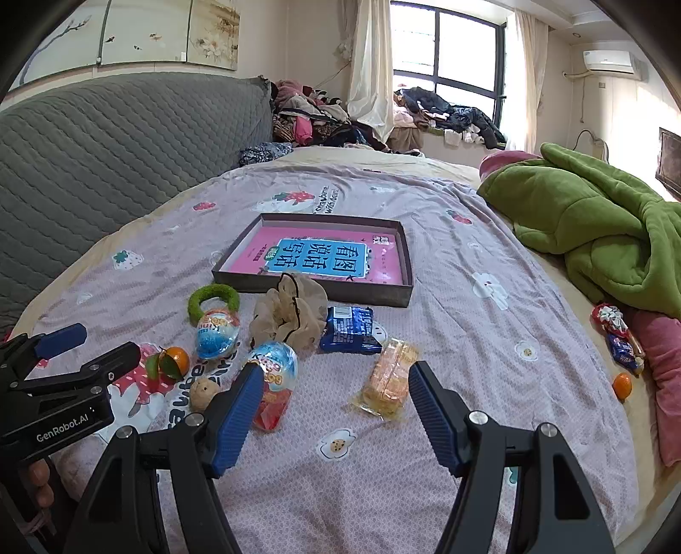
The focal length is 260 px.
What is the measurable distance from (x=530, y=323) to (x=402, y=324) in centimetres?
20.7

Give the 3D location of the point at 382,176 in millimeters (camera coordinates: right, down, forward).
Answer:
(162, -439, 865)

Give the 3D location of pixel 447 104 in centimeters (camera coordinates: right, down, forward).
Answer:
(128.5, -228.2, 225.2)

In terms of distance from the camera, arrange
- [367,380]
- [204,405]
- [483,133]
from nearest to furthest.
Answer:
[204,405] < [367,380] < [483,133]

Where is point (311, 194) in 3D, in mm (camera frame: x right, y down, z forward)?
(-76, -295, 700)

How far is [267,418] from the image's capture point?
0.196m

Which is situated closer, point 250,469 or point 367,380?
point 250,469

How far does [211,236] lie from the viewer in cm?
50.7

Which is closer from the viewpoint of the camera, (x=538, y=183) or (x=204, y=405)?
(x=204, y=405)

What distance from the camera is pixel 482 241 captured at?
1.716 feet

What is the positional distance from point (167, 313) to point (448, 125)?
3.017 metres

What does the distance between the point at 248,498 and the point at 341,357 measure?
174 millimetres

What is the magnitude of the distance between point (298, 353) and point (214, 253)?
28.3 centimetres

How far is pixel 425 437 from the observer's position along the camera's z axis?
203mm

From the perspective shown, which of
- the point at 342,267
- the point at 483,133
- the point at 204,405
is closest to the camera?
the point at 204,405

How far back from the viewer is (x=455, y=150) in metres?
2.309

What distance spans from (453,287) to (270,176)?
0.756 m

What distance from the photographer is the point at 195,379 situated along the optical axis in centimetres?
24.4

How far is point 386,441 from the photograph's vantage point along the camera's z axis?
20.2 centimetres

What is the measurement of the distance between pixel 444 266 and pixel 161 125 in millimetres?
1080

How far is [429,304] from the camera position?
0.360m

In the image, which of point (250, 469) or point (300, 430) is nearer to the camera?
point (250, 469)

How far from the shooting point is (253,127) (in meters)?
1.290
